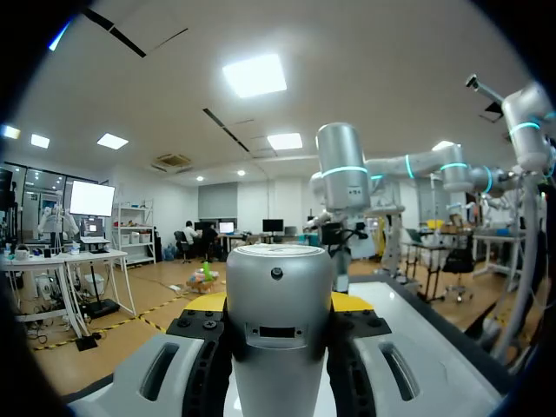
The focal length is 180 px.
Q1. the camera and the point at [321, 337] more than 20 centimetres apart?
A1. No

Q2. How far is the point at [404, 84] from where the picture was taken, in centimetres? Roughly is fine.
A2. Around 146 centimetres

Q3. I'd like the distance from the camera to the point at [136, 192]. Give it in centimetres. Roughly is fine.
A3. Around 370 centimetres

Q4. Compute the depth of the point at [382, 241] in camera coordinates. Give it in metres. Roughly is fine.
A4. Around 3.91 metres

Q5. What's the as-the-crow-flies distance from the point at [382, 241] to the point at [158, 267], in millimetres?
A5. Around 5417 millimetres

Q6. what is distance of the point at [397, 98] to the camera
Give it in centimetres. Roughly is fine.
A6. Around 176 centimetres

